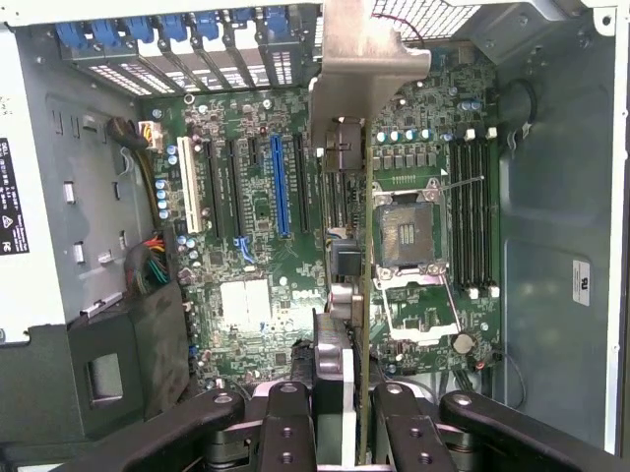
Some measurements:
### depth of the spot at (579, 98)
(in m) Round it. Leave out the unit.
0.25

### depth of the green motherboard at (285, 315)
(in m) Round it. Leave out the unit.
0.37

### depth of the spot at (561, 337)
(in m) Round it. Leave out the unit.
0.29

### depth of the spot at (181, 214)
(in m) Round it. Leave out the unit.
0.36

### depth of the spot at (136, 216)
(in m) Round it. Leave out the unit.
0.33

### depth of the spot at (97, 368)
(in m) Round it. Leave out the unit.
0.24

